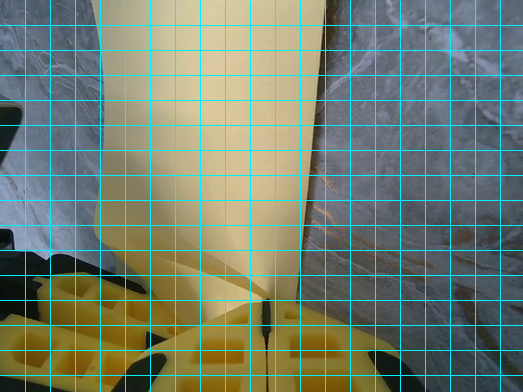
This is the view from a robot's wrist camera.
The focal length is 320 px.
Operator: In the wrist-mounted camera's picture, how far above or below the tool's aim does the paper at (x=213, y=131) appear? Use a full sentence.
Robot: The vertical component of the paper at (x=213, y=131)'s offset from the gripper axis, in the wrist image, is 4.8 centimetres up.
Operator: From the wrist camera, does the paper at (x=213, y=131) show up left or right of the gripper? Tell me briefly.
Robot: The paper at (x=213, y=131) lies to the gripper's left.
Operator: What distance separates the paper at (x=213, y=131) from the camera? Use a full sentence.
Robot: The distance between the lens and the paper at (x=213, y=131) is 9.6 centimetres.
